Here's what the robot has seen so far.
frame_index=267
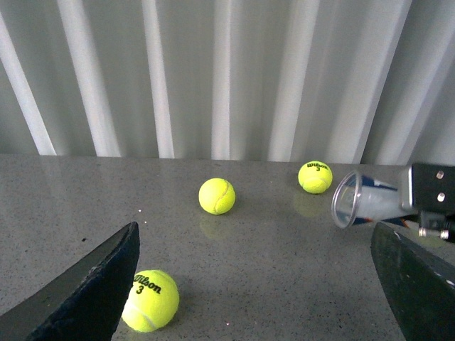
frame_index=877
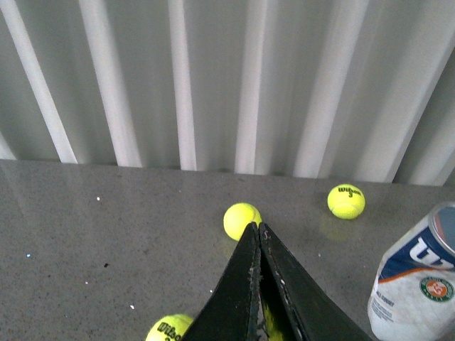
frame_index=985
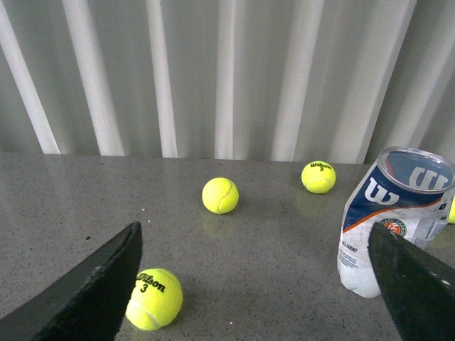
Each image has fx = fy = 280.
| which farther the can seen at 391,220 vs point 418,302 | the can seen at 391,220 |
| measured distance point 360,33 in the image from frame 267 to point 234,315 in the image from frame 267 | 572 millimeters |
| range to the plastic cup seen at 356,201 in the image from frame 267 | 326 millimeters |
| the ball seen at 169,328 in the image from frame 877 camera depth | 310 millimeters |
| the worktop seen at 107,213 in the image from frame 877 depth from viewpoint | 552 millimeters |
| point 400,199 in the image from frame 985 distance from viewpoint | 291 millimeters |
